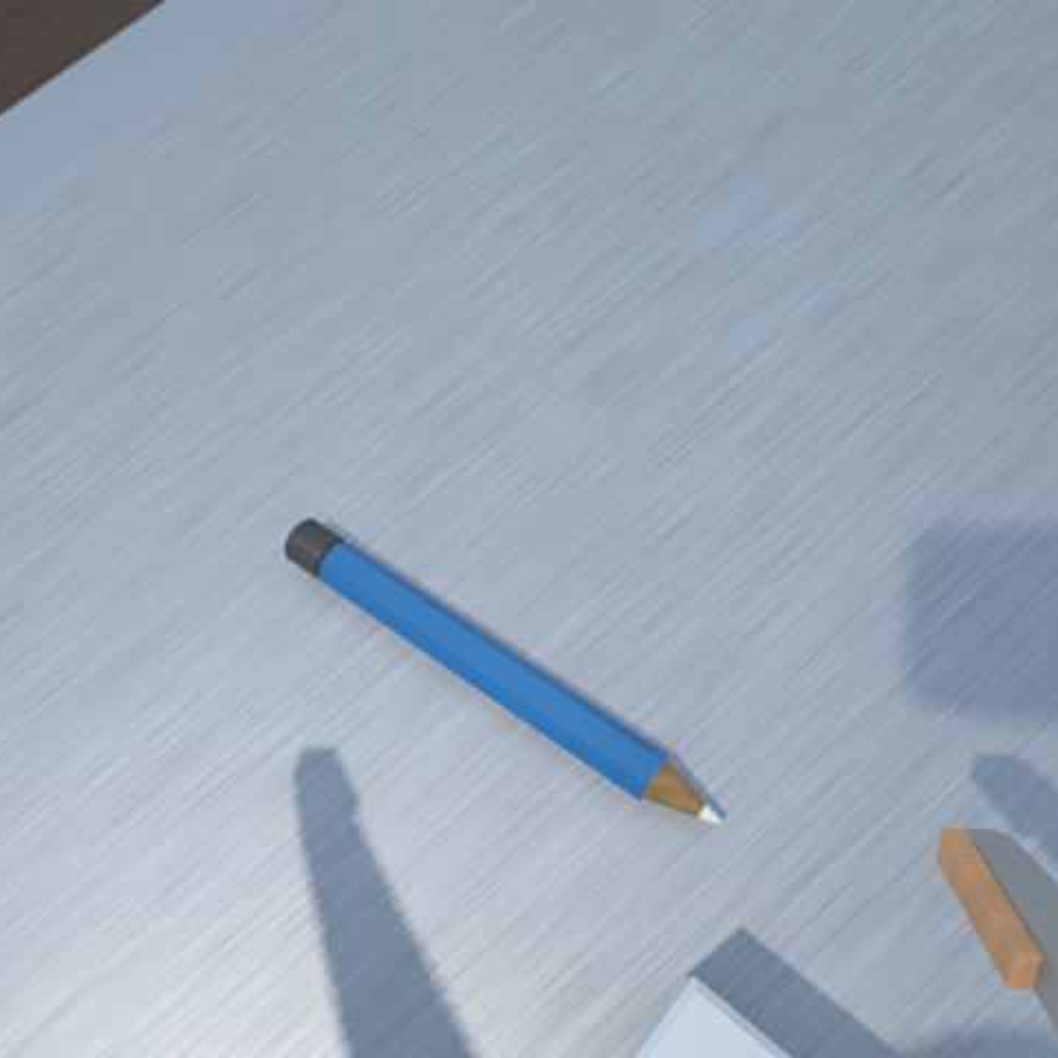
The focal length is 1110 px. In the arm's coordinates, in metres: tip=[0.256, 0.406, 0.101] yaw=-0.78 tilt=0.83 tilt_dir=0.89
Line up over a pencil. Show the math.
Pencil: pixel (494, 671)
Spot straight below the gripper: (490, 898)
Error right in the picture ≈ 0.002 m
Error up in the picture ≈ 0.036 m
Picture right, in the arm's axes = (cos(yaw), sin(yaw)) = (cos(-0.78), sin(-0.78)) = (0.711, -0.703)
Picture up, in the arm's axes = (-sin(yaw), cos(yaw)) = (0.703, 0.711)
Move = error right × picture right + error up × picture up = 0.002 × (0.711, -0.703) + 0.036 × (0.703, 0.711) = (0.027, 0.024) m
Target = tip + move = (0.256, 0.406) + (0.027, 0.024) = (0.283, 0.430) m
Distance to move = √(0.027² + 0.024²) = 0.036 m
Already lined up (within 0.02 m)? 0.036 ≥ 0.02, so no
